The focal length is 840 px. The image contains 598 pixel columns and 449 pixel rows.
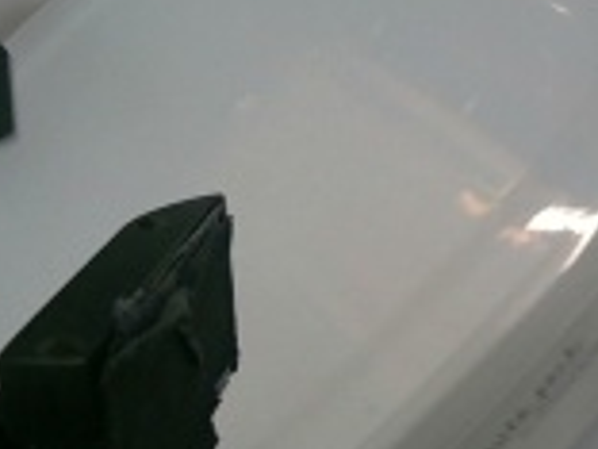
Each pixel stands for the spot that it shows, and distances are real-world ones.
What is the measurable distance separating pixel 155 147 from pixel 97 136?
13mm

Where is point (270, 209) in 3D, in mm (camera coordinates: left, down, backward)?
(4, -2, -131)

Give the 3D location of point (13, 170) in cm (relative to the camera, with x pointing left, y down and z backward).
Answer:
(5.0, -1.0, -16.0)

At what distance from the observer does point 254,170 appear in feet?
0.445

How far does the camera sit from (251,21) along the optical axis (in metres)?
0.151

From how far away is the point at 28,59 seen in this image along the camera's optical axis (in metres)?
0.173

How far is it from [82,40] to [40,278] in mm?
51

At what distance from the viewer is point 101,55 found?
165 mm

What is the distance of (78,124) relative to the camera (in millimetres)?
159

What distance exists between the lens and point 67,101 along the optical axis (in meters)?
0.163

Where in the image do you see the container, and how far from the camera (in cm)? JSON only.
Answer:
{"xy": [362, 124], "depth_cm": 12.9}

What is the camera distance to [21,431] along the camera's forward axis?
0.216 feet

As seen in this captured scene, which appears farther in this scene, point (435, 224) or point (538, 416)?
point (538, 416)

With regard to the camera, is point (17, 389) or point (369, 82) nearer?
point (17, 389)

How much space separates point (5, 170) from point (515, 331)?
0.100 metres

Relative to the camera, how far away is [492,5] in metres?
0.127

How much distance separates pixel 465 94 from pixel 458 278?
30 millimetres

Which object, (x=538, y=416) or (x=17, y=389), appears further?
(x=538, y=416)
